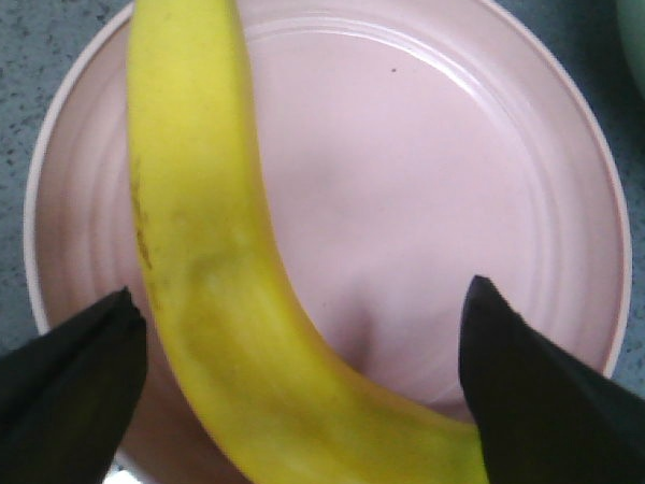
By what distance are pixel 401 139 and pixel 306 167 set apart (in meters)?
0.04

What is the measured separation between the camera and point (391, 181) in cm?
19.6

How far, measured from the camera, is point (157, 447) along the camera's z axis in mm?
146

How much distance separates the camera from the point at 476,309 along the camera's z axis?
109 mm

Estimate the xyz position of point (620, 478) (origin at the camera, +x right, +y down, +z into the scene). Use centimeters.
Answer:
(3.7, 2.9, 6.8)

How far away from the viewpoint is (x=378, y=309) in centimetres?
18.6

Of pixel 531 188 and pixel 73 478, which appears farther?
pixel 531 188

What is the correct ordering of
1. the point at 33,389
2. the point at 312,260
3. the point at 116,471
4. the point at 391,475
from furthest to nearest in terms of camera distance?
1. the point at 312,260
2. the point at 116,471
3. the point at 391,475
4. the point at 33,389

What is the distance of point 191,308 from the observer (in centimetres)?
12.4

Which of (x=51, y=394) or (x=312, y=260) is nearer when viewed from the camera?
(x=51, y=394)

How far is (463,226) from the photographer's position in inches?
7.79

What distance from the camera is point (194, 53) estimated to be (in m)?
0.14

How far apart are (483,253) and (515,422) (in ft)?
0.37

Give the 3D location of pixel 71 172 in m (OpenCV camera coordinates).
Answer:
(-0.073, -0.020, 0.153)

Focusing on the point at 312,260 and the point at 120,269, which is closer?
the point at 120,269

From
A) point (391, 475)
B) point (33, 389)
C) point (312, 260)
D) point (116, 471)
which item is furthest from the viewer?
point (312, 260)

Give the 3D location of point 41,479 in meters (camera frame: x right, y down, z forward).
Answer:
(-0.037, 0.031, 0.072)

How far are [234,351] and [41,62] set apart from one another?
5.26 inches

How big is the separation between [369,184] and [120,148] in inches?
3.39

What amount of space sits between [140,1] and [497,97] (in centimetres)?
13.1

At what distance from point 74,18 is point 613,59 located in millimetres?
222

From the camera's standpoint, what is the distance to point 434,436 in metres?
0.13

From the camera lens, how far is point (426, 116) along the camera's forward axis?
20.1cm
